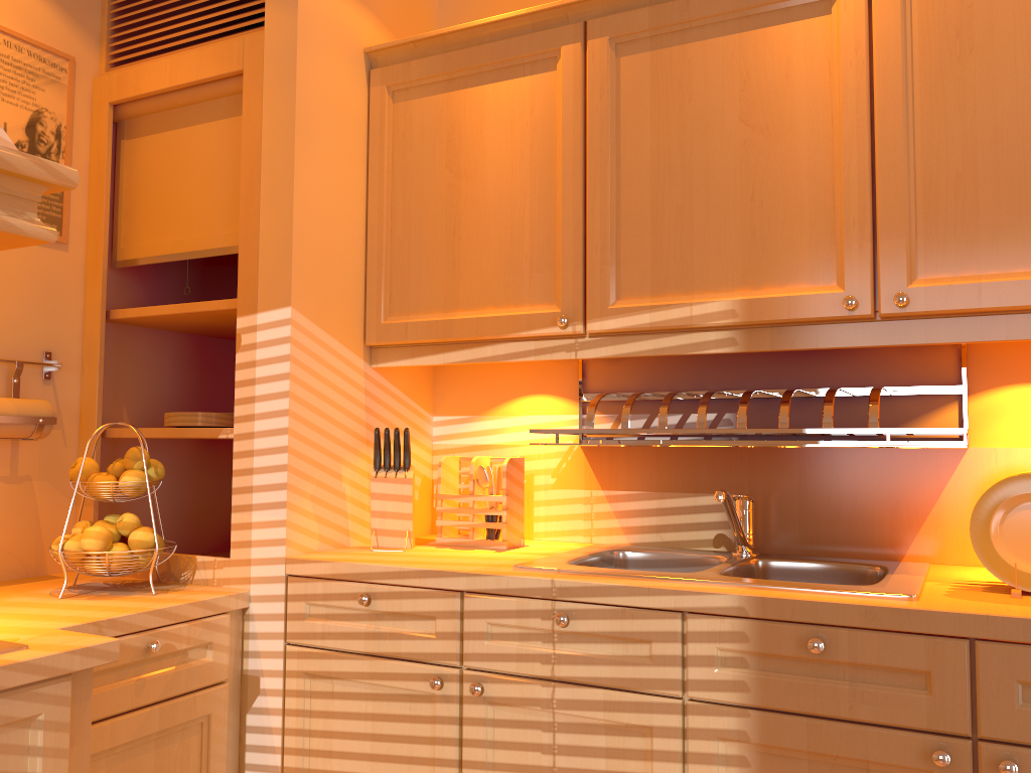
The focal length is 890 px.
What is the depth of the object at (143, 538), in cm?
195.7
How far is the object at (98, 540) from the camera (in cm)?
190.0
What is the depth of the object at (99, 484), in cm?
198.3
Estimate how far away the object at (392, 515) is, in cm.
216.6
